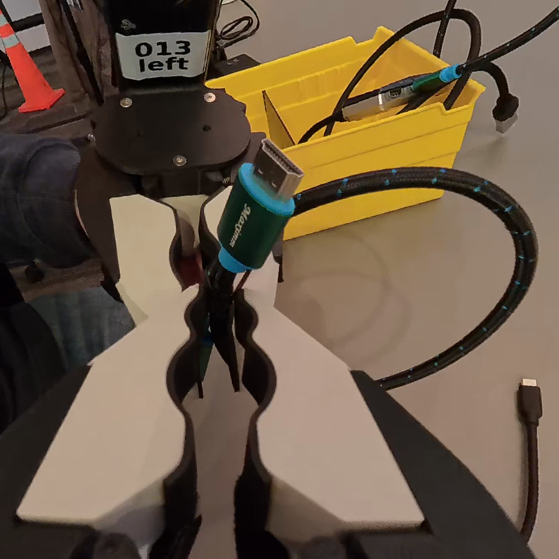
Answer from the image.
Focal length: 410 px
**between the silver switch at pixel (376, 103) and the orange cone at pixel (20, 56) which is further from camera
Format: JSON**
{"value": "orange cone"}

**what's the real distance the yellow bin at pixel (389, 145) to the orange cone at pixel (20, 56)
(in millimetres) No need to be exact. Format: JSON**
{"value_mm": 3563}

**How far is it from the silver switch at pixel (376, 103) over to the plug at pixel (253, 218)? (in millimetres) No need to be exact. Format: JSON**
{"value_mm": 291}

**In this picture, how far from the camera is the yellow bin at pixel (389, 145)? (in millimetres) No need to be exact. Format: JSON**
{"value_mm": 378}

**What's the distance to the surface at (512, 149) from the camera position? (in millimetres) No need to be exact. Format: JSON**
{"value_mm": 492}

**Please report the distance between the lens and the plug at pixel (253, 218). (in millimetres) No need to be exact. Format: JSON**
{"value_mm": 111}

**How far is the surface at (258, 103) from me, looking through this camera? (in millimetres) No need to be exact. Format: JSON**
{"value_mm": 519}

